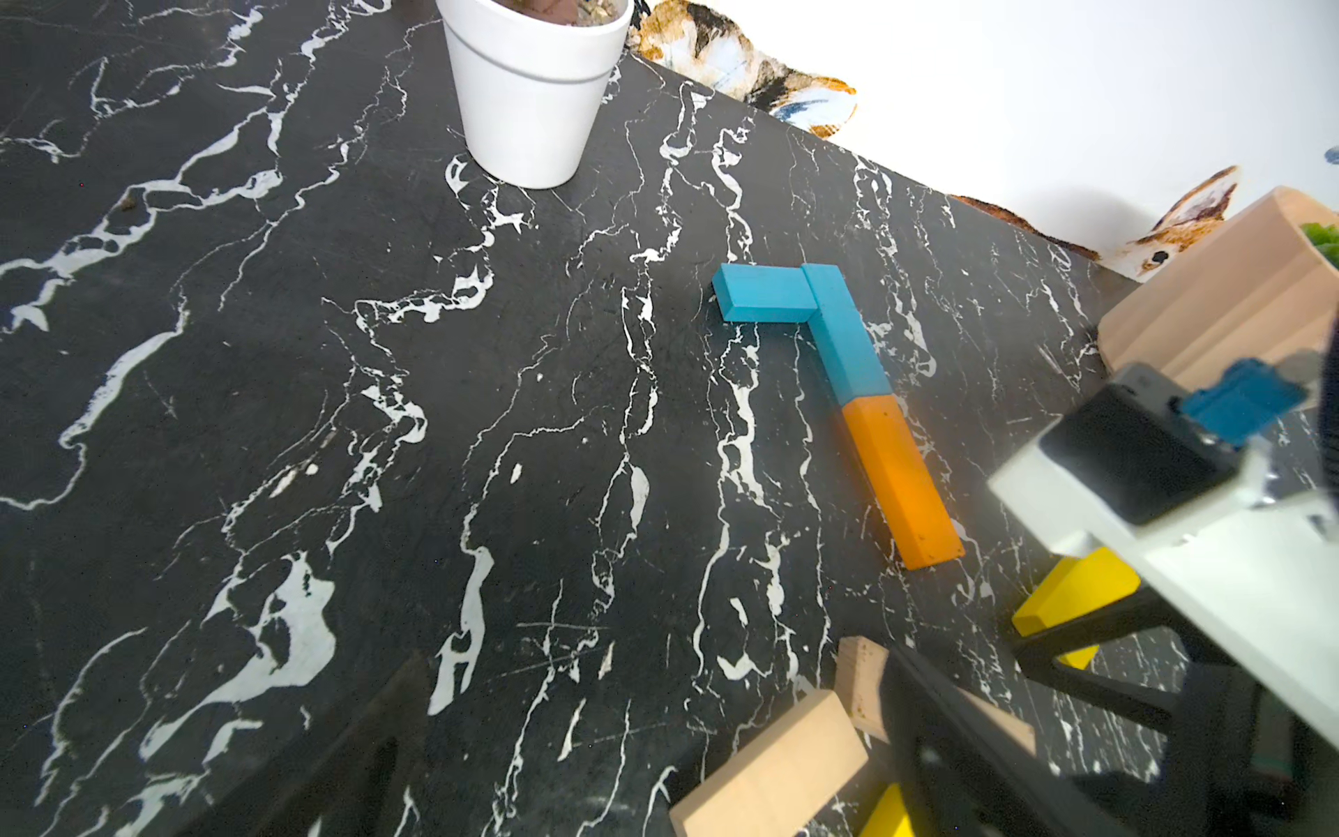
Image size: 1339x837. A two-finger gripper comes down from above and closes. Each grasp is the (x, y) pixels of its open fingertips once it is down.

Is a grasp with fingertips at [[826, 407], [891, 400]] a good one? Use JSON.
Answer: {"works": true}

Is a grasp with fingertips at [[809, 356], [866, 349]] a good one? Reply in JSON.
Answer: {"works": true}

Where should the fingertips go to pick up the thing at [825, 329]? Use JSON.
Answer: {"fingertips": [[808, 392], [899, 396]]}

